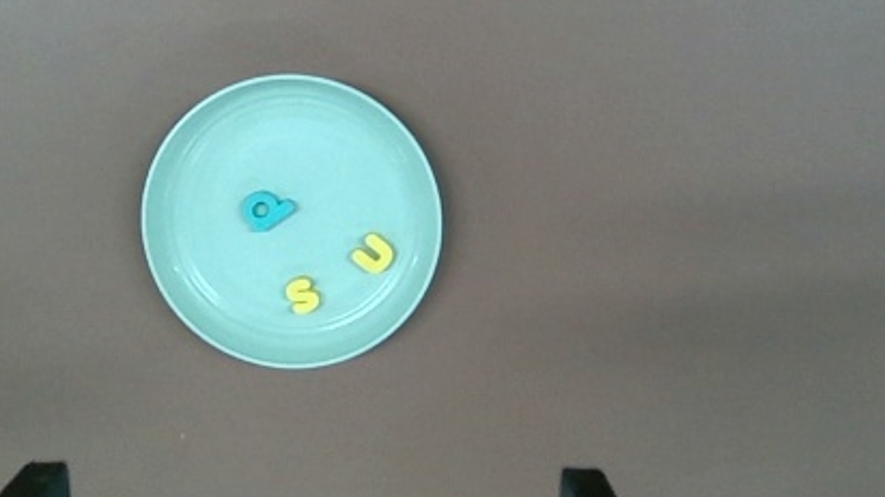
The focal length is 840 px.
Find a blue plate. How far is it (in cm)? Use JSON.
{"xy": [293, 222], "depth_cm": 57.0}
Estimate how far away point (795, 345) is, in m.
0.585
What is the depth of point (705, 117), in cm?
56.0
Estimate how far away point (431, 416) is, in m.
0.599
